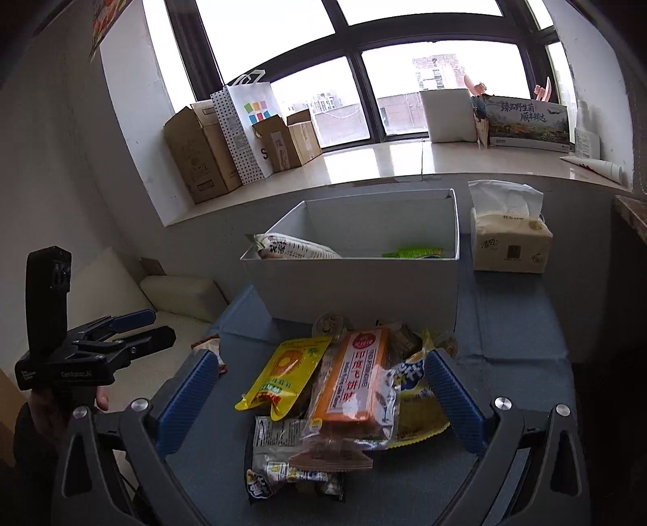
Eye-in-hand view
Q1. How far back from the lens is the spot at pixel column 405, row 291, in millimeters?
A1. 257 mm.

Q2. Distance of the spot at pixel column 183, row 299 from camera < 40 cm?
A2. No.

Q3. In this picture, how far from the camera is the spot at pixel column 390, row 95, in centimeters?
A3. 75.0 cm.

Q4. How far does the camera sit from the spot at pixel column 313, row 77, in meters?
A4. 0.790 m.

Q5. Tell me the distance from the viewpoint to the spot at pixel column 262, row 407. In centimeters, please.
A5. 27.9 cm.

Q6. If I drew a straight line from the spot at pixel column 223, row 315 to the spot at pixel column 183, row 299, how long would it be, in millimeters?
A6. 604 mm.

